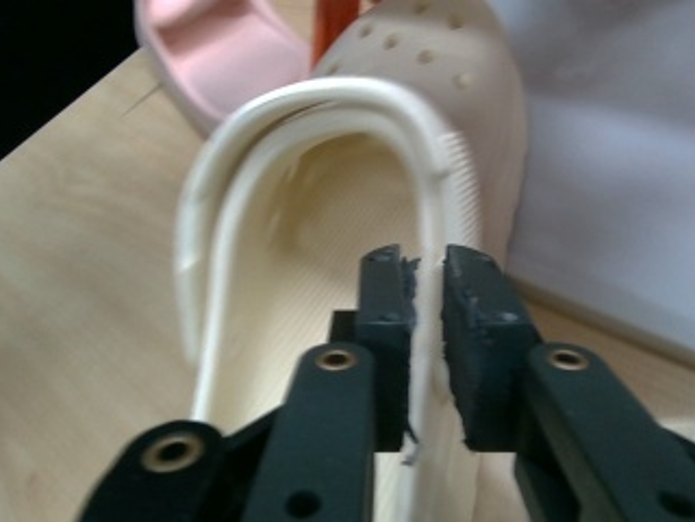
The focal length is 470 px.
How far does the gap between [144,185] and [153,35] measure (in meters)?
0.11

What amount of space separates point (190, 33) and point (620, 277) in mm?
332

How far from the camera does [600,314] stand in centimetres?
17.4

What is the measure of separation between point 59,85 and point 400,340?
51.8 cm

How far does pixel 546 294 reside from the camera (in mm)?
186

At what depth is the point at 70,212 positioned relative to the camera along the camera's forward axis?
0.33 m

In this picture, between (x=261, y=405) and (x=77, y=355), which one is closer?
(x=261, y=405)

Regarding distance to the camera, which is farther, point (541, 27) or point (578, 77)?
point (541, 27)

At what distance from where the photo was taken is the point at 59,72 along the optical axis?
47.5 centimetres

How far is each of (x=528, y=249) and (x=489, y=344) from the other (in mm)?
137

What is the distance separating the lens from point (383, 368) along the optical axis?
2.98 inches

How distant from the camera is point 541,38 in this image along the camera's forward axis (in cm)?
27.0

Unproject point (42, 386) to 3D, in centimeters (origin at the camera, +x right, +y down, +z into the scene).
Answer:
(-15.6, 6.4, 25.4)

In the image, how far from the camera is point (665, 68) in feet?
0.75

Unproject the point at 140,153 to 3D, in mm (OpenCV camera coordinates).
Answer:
(-145, -76, 345)

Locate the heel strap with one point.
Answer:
[426,327]

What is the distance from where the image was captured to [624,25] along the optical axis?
255mm

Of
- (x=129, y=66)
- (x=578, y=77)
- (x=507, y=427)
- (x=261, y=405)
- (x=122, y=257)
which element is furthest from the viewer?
(x=129, y=66)
